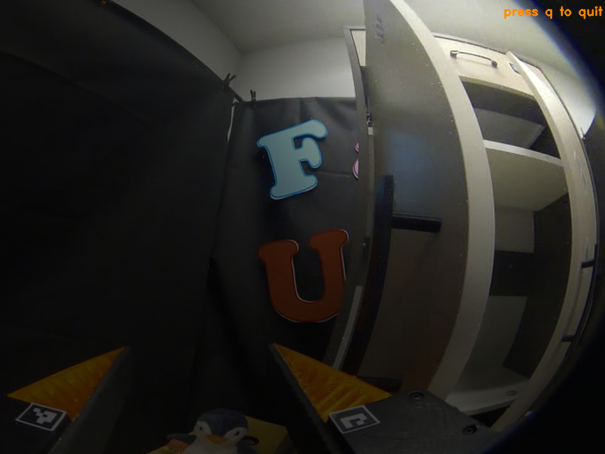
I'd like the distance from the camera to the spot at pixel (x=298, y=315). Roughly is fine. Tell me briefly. Looks like 106 cm.
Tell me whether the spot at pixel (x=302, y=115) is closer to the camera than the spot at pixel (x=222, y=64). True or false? true
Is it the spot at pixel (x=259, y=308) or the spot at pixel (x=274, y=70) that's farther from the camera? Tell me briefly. The spot at pixel (x=274, y=70).
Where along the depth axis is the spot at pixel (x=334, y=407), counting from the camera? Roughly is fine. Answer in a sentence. The depth is 9 cm.
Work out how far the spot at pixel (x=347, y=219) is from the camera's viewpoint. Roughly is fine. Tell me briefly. 113 cm or so.
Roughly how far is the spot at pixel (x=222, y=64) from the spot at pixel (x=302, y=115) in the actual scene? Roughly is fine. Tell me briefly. Around 115 cm, point to point.
